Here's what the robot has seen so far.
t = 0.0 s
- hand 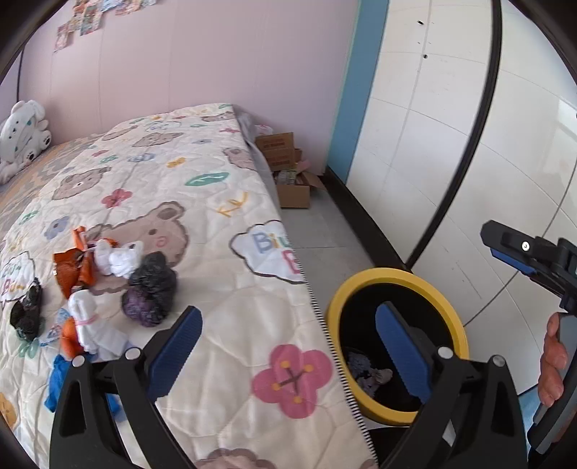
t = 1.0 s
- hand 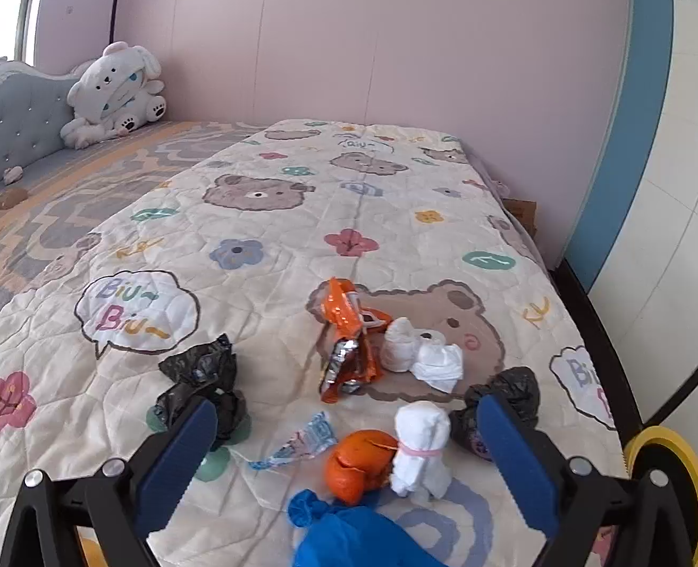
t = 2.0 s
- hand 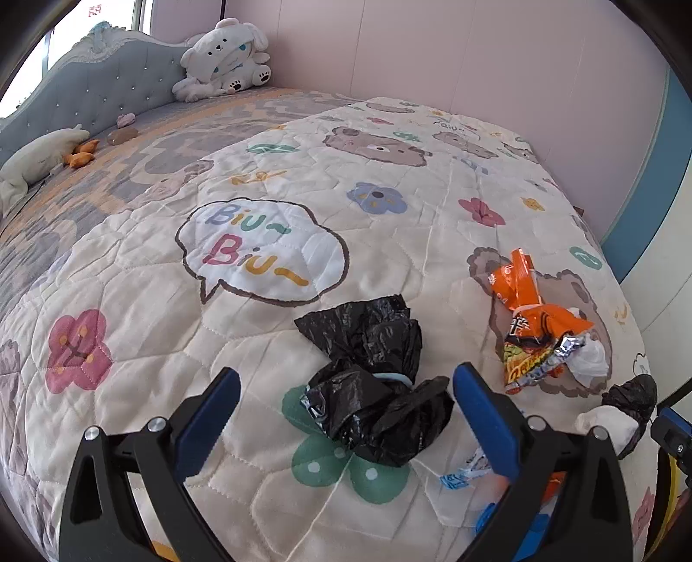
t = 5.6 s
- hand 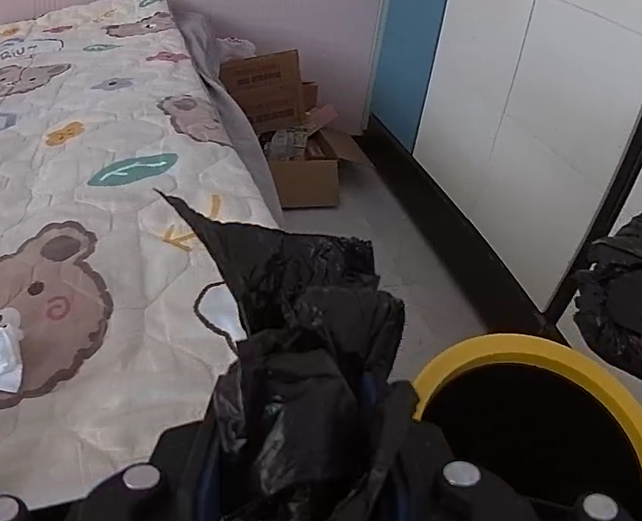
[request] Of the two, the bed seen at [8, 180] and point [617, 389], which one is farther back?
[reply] bed seen at [8, 180]
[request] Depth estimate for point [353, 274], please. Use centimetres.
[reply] 15.5
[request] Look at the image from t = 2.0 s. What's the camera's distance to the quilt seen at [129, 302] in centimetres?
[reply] 16.7
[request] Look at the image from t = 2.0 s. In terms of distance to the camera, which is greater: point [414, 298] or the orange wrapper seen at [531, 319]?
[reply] point [414, 298]
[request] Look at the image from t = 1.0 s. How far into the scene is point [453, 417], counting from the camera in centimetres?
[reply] 24.7
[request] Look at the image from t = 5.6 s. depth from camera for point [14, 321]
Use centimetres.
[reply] 30.7
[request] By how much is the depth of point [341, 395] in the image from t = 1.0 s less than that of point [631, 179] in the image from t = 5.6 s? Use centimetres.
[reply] 43.7
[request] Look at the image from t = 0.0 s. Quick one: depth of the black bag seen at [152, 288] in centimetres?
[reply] 19.8
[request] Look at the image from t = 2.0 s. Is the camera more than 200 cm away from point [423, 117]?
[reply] no
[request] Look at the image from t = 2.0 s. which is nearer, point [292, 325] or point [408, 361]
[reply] point [408, 361]
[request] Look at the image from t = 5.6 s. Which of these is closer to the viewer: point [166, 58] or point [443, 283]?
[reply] point [166, 58]
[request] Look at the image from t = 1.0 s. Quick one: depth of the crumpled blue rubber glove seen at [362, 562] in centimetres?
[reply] 13.7
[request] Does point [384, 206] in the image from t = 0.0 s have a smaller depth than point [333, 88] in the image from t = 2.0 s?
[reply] yes
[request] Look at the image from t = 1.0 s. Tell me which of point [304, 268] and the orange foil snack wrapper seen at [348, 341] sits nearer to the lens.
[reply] orange foil snack wrapper seen at [348, 341]
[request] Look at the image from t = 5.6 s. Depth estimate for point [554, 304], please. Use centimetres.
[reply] 94.2
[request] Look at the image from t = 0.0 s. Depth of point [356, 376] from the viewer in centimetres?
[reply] 42.5
